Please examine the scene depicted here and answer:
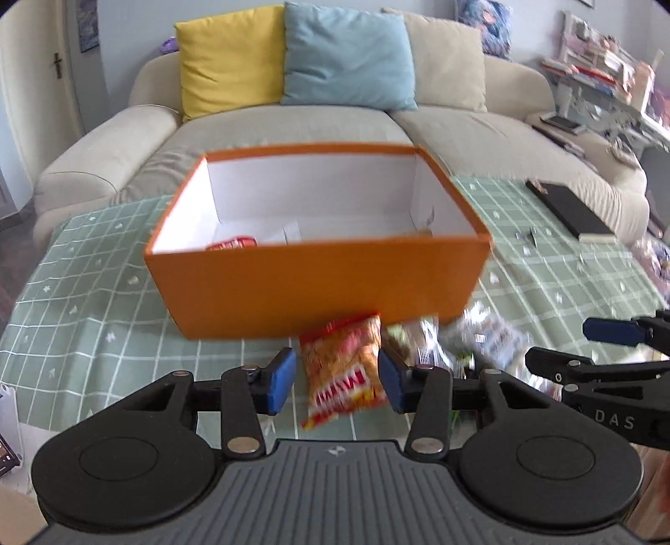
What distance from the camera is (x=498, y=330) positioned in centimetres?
28.4

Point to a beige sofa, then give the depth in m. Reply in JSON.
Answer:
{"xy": [293, 126], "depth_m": 0.722}

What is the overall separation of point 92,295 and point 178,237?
18.5 centimetres

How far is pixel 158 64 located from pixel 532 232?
133.1cm

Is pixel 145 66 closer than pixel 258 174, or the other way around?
pixel 258 174

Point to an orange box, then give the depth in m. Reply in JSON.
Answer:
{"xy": [318, 285], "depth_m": 0.248}

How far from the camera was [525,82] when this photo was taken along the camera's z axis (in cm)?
104.0

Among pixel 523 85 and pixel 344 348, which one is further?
pixel 523 85

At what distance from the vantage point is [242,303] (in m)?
0.253

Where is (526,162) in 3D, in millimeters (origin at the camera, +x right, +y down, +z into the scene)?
(494, -305, 663)

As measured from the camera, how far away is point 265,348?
28.8cm

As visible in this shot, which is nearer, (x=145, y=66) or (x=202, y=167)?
(x=202, y=167)

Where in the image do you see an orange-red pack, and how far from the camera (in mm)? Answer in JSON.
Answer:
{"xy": [341, 369], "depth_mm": 230}

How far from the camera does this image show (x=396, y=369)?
0.361ft

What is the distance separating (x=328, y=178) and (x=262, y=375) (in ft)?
1.120

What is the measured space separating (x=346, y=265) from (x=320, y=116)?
706mm

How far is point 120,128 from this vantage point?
0.679 m

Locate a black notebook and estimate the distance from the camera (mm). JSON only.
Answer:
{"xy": [572, 212], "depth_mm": 485}

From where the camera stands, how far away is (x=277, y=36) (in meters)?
0.784

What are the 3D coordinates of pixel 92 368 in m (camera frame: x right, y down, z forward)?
(-0.264, 0.095, 0.251)

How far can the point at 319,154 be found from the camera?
377mm
